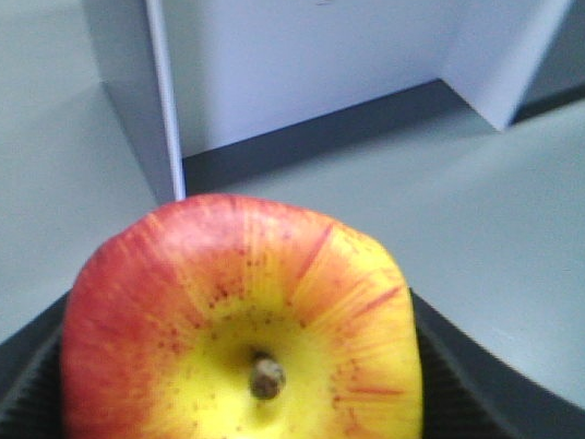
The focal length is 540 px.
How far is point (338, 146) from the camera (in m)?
1.71
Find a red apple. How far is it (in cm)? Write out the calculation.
Location: (242, 337)
Endpoints: (63, 331), (415, 331)
Size in pixels = 415 - 63 = 352 px
Actual size ≈ 5.8 cm
Distance from the camera = focal length * actual size / size in pixels = 540 * 5.8 / 352 = 8.9 cm
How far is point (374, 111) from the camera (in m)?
1.82
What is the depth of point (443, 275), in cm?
141.6
